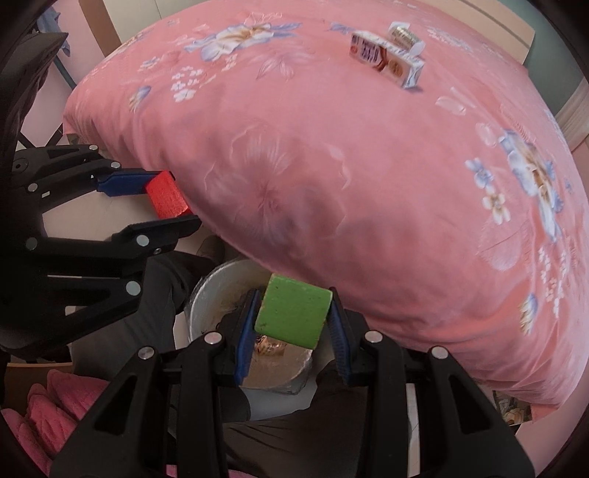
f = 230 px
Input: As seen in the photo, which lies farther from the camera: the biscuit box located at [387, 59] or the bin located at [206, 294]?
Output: bin
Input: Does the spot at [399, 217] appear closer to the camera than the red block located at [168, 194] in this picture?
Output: no
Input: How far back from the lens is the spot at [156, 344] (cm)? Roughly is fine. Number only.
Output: 28
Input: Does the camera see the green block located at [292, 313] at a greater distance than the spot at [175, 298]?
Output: no
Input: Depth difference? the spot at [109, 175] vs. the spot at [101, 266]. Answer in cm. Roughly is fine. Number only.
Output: 3
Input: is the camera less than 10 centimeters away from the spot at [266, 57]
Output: no
